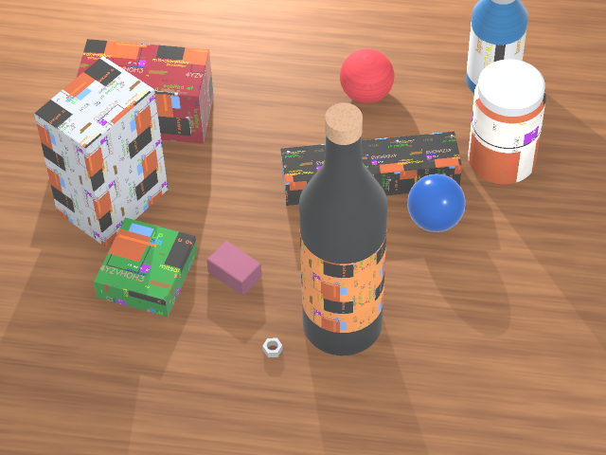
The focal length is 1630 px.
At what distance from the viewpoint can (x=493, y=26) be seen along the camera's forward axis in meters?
1.62

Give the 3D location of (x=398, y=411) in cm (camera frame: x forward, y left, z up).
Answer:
(148.7, -8.7, -16.8)

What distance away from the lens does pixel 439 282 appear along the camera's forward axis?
1.57 metres

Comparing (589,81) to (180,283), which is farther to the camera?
(589,81)

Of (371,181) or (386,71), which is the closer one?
(371,181)

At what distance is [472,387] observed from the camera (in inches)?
59.09

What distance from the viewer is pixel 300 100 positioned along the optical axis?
5.611 ft

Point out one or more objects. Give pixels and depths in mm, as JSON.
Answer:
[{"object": "bottle", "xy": [343, 242], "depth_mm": 1376}, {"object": "box", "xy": [146, 266], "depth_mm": 1552}]

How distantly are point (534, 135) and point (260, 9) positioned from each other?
1.215 feet

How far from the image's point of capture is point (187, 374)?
1.51m

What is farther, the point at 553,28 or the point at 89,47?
the point at 553,28

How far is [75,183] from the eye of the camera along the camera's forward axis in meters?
1.55

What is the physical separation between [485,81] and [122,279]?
39.5 cm

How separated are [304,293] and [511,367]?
208 millimetres

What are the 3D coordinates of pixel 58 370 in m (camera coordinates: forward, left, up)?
(1.519, 0.229, -0.133)

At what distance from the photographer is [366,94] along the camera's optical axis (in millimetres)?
1671

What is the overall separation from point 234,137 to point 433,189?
0.768 ft

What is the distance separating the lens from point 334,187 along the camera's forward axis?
134.9 cm
